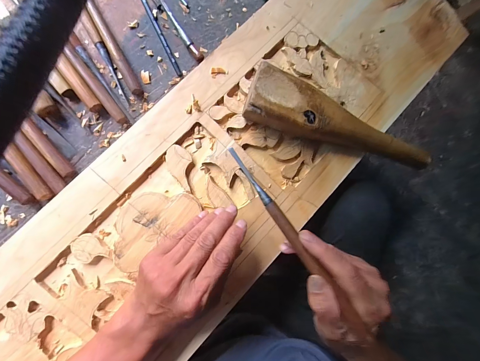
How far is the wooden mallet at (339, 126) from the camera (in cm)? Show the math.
Opposite edges: (251, 80), (426, 167)
Actual size ~ 25.7 cm
Size in the image = sqrt((426 - 251)**2 + (167 - 80)**2) = 195 px
Focal length ~ 240 px
Distance = focal length * actual size / size in the image = 240 * 25.7 / 195 = 31.6 cm
